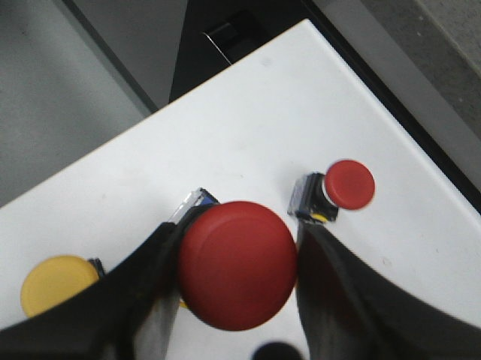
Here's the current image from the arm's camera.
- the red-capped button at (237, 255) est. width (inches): 1.4
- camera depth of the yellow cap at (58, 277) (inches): 7.7
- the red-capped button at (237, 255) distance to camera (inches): 4.3
